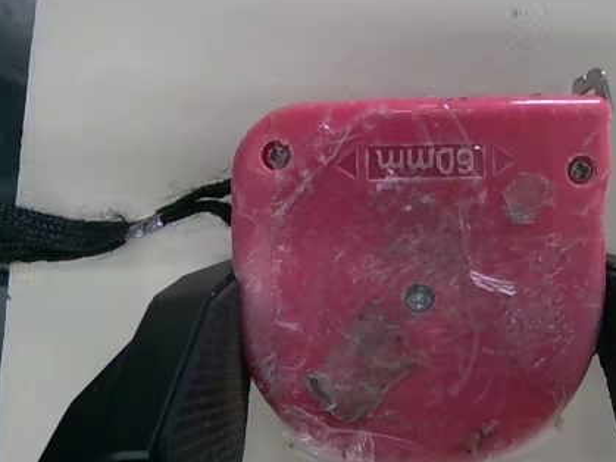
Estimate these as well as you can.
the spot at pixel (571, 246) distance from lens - 3 in
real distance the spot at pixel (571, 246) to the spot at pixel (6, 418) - 4 in
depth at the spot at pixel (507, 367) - 3 in
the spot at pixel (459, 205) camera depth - 3 in
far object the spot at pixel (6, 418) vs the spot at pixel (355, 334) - the spot at pixel (6, 418)
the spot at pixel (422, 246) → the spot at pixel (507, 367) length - 1 in
